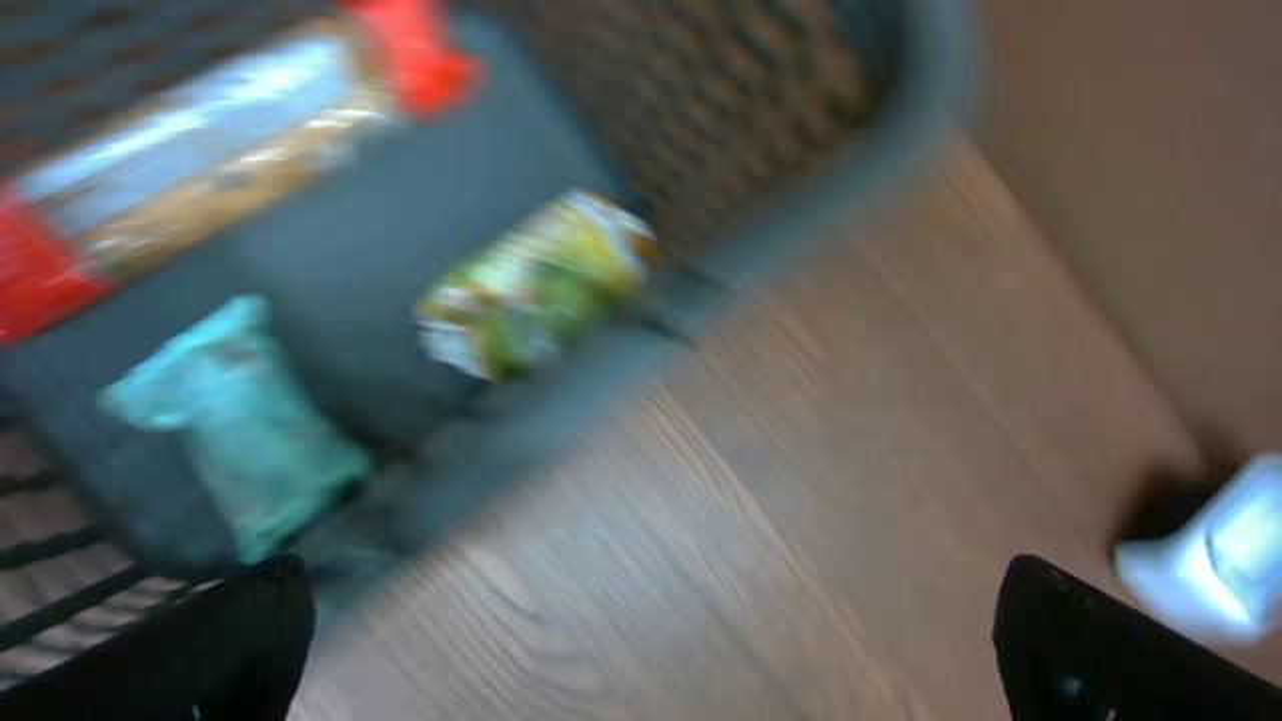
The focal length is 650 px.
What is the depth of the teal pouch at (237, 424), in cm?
35.1
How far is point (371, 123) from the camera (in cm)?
38.2
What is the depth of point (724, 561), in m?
0.463
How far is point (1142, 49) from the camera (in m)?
0.468
